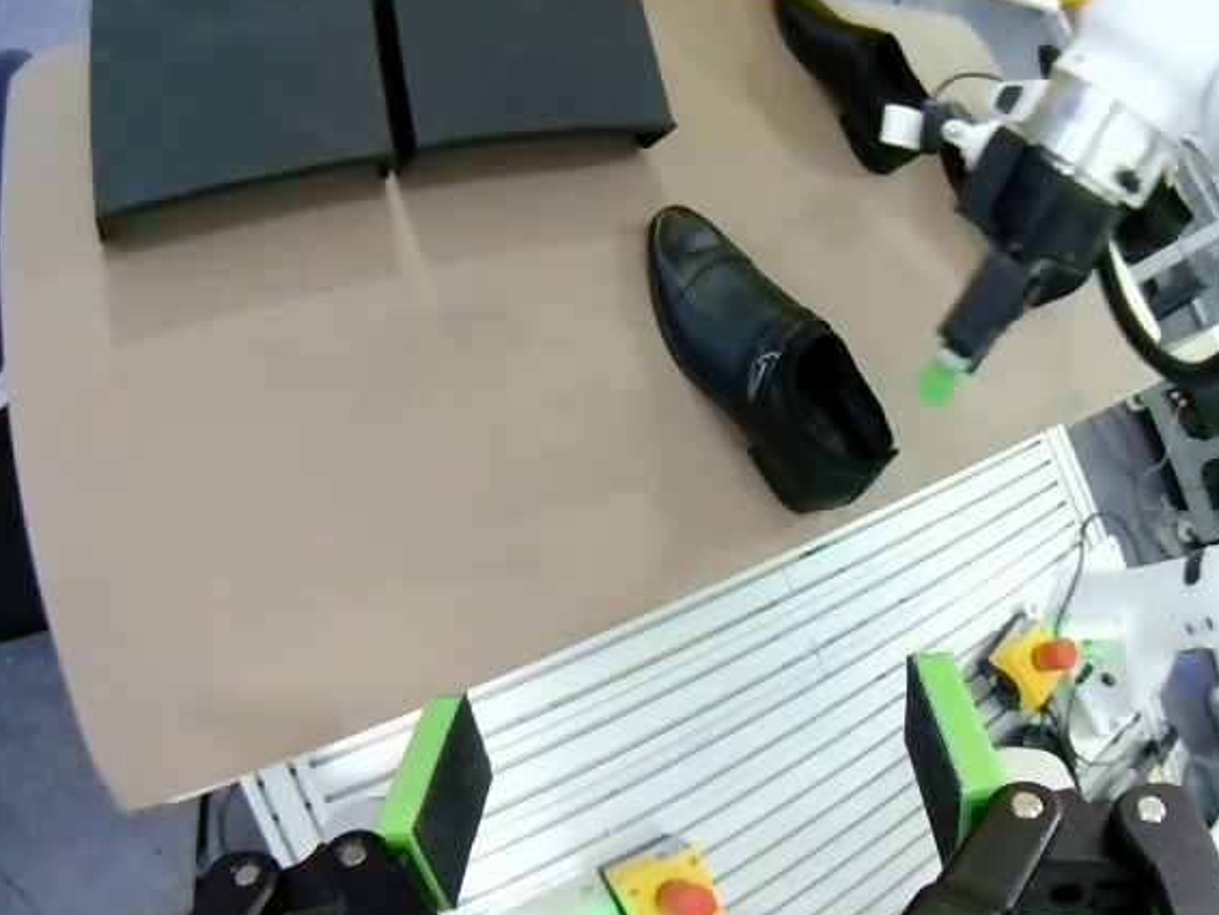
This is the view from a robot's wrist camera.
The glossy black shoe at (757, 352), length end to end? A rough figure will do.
11 in
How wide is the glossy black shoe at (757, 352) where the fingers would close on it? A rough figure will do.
4 in
